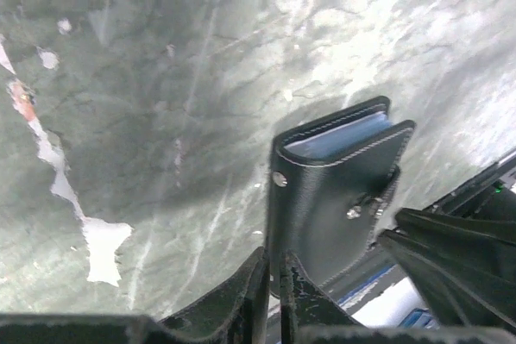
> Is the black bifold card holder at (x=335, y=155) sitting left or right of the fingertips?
Right
